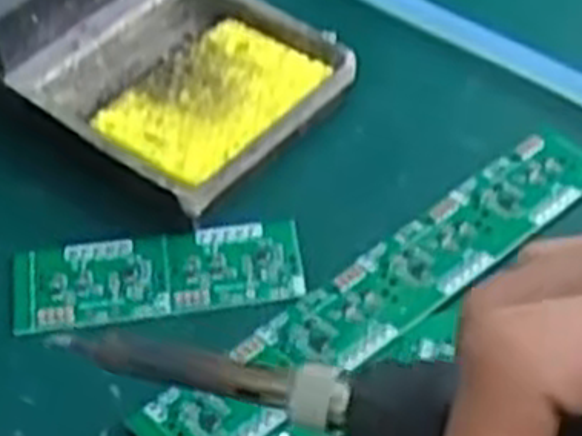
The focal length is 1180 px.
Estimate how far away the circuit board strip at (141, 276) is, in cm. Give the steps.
Edge pixels: (11, 295), (301, 258)
Real size ≈ 7.4 cm
Size in pixels = sqrt((301 - 11)^2 + (295 - 258)^2) = 292 px
Distance = focal length * real size / size in pixels = 1180 * 7.4 / 292 = 29.9 cm
